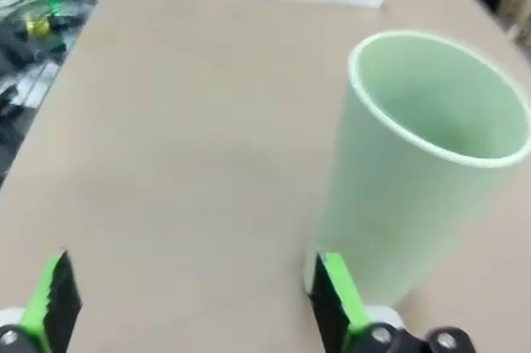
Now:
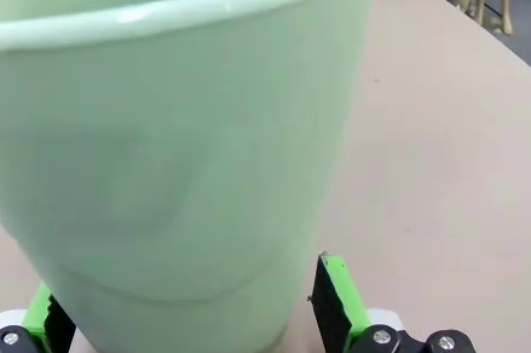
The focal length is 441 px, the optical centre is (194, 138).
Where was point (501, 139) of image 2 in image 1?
out of view
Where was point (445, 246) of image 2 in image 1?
[491, 234]
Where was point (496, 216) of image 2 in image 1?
[524, 223]
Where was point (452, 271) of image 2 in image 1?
[494, 250]
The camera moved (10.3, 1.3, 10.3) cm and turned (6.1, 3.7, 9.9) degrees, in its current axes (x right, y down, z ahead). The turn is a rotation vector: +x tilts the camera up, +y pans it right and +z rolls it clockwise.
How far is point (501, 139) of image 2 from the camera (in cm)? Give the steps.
Same point in image 1: out of view, so can't triangulate
Estimated depth ~ 25.3 cm
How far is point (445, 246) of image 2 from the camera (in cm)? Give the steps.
Same point in image 1: (491, 234)
Lens distortion: too large to triangulate
Estimated depth ~ 19.5 cm
